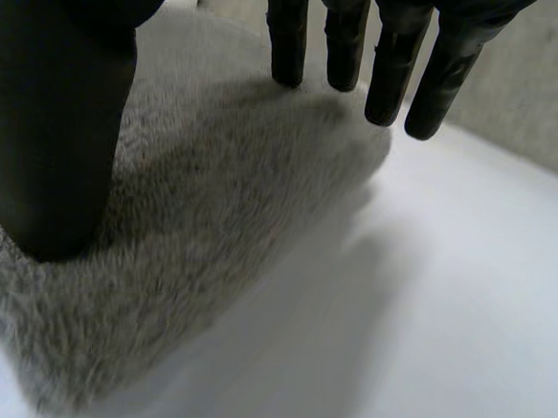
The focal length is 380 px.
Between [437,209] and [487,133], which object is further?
[487,133]

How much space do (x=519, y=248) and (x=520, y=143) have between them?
0.265 m

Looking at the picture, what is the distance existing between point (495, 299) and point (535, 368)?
0.054 m

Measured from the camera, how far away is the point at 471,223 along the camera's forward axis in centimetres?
35.5

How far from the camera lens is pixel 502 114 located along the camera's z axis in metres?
0.544

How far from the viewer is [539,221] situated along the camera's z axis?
39.4 cm

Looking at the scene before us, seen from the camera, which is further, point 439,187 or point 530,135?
point 530,135

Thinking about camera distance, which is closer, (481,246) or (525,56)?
(481,246)

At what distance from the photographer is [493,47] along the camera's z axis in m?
0.533

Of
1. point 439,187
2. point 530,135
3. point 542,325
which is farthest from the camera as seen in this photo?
point 530,135

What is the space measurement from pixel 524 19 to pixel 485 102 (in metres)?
0.111

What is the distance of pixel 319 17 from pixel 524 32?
0.329 metres

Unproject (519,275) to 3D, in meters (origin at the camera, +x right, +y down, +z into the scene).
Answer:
(0.197, 0.054, 0.310)

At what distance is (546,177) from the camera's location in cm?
50.4

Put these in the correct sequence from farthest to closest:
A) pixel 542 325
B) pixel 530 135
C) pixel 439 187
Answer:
1. pixel 530 135
2. pixel 439 187
3. pixel 542 325

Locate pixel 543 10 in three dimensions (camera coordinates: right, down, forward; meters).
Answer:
(0.340, -0.257, 0.491)

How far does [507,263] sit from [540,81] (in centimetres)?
32.9

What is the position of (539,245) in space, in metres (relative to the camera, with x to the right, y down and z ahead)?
(0.244, 0.034, 0.355)

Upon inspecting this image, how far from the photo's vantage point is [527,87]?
519 mm

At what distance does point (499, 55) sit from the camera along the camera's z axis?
531 millimetres

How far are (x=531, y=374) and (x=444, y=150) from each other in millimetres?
308

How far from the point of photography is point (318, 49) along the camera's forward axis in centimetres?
70.2

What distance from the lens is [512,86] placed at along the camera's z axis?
0.530 metres
